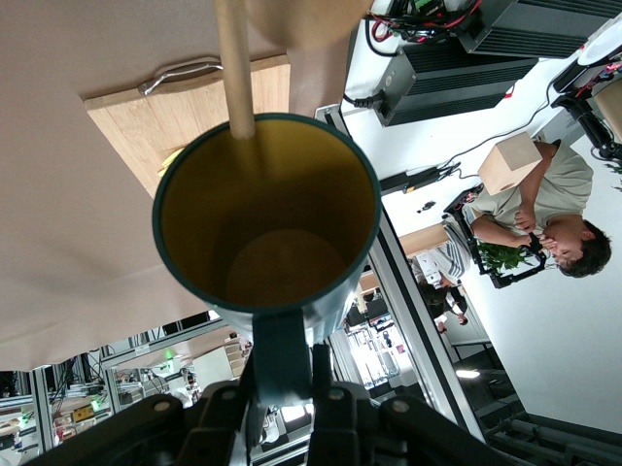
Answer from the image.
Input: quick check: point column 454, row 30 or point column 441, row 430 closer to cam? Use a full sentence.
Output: Of point column 441, row 430 and point column 454, row 30, the one nearer the lens is point column 441, row 430.
